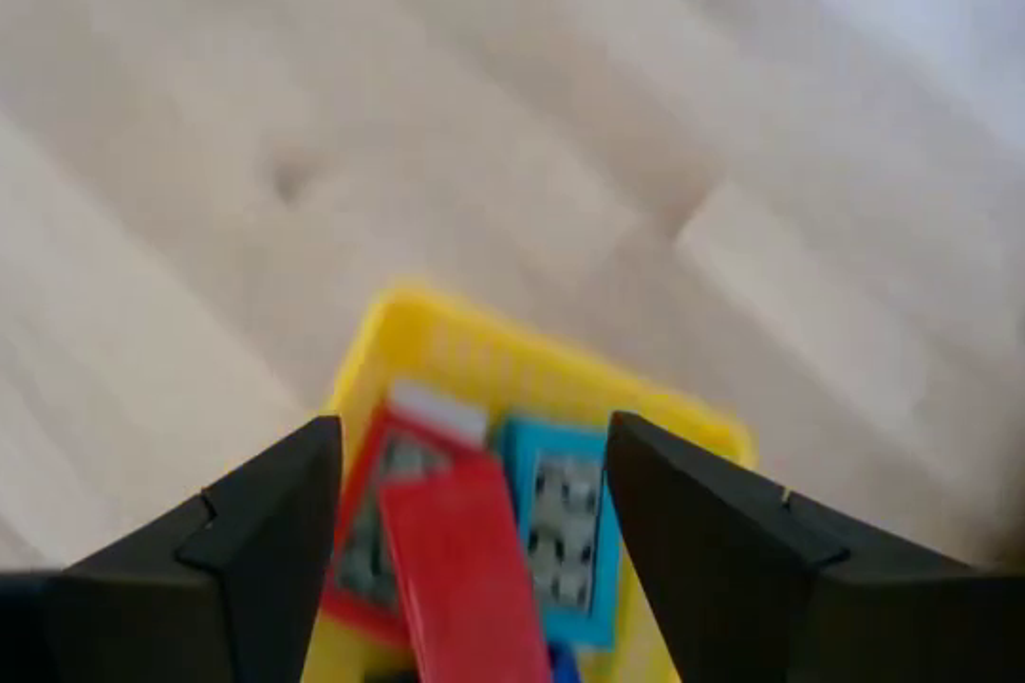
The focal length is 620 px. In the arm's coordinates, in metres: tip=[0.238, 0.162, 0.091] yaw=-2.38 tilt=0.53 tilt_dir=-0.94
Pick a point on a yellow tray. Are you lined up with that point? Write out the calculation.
Yellow tray: at (471, 344)
Going straight down, the gripper lands at: (438, 441)
Error right in the image ≈ 0.009 m
Error up in the image ≈ 0.028 m
Image right, in the arm's axes = (cos(yaw), sin(yaw)) = (cos(-2.38), sin(-2.38)) = (-0.724, -0.690)
Image up, in the arm's axes = (-sin(yaw), cos(yaw)) = (0.690, -0.724)
Move = error right × image right + error up × image up = 0.009 × (-0.724, -0.690) + 0.028 × (0.690, -0.724) = (0.013, -0.026) m
New position = tip + move = (0.238, 0.162) + (0.013, -0.026) = (0.251, 0.136) m
Distance to move = √(0.013² + (-0.026)²) = 0.029 m
Lined up (within 0.02 m)? 0.029 ≥ 0.02, so no
